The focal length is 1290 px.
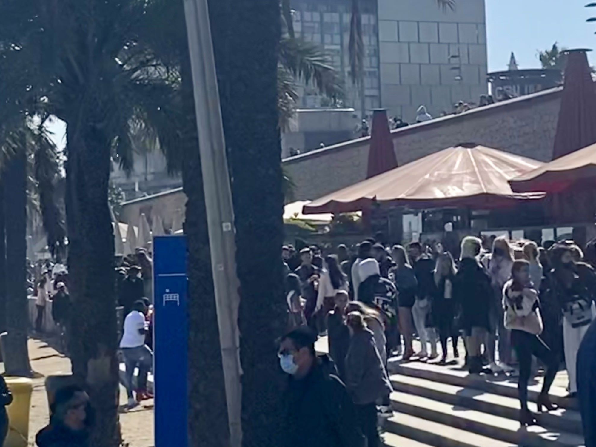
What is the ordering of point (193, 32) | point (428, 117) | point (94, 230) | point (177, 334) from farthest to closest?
point (428, 117)
point (94, 230)
point (193, 32)
point (177, 334)

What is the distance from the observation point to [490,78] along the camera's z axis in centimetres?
4568

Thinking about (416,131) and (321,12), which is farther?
(321,12)

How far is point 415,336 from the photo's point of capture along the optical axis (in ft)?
65.5

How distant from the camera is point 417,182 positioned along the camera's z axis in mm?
19343

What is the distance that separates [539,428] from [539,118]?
1509 centimetres

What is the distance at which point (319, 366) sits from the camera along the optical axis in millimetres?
7659

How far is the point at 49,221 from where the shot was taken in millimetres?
24367

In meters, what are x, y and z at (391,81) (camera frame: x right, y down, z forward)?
(5.13, -7.81, 71.00)

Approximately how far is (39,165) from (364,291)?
9.05 m

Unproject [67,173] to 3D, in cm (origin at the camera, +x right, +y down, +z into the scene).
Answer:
(-295, -64, 1655)

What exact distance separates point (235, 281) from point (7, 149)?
10.8 m

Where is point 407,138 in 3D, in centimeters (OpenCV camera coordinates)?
(285, -221, 3369)

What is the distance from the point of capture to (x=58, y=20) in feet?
48.7

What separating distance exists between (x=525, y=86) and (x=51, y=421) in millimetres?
40237

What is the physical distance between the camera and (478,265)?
14493 mm

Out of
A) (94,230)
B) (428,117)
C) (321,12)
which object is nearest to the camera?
(94,230)

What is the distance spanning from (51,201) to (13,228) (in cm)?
171

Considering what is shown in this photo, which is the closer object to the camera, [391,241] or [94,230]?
[94,230]

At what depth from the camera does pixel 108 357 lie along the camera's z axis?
50.9 feet

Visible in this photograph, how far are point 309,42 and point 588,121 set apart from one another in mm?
4471

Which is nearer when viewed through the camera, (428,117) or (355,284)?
(355,284)

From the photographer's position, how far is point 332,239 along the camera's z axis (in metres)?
29.5
